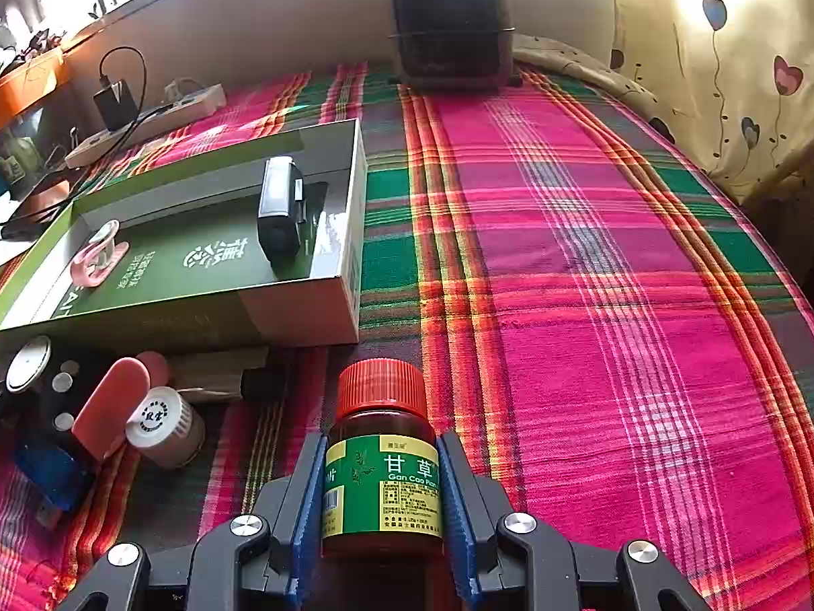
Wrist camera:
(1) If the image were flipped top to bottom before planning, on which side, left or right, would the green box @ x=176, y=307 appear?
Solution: Left
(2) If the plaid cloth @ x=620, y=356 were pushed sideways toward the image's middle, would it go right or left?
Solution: Left
